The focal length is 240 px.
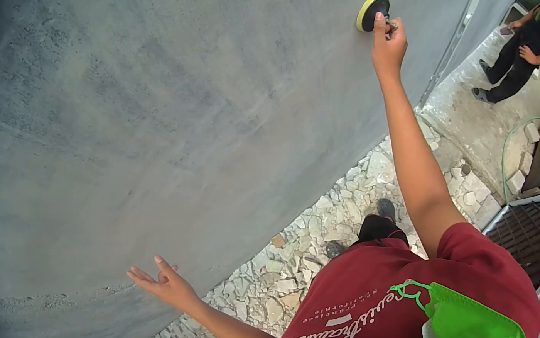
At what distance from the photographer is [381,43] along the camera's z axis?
1.181 ft

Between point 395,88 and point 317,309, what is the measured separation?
411 mm

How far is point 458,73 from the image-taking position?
4.725ft

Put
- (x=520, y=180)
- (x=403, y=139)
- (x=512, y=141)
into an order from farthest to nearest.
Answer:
(x=512, y=141), (x=520, y=180), (x=403, y=139)

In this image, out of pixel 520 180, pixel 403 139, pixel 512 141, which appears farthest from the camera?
pixel 512 141

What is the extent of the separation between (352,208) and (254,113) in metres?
1.27

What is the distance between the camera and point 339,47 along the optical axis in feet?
1.35

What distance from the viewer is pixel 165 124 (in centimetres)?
30.5

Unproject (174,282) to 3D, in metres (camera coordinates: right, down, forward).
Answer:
(-0.195, 0.216, 0.403)

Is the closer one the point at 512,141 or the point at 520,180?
the point at 520,180

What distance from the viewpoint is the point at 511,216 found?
2.999 ft

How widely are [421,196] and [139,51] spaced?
0.47 metres

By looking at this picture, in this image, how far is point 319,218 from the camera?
1.52 metres

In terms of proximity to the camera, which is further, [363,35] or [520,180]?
[520,180]

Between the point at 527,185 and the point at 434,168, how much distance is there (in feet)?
5.60

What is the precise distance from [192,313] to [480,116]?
6.911 feet

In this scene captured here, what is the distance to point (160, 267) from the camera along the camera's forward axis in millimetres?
413

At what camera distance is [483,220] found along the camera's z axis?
46.40 inches

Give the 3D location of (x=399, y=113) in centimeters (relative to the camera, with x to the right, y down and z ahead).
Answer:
(23.5, -10.7, 38.5)

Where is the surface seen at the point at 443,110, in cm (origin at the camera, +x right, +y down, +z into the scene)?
(124.7, -45.3, 135.4)

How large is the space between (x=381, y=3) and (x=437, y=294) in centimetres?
47.4

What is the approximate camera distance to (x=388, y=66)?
0.37 m

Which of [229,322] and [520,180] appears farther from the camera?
[520,180]
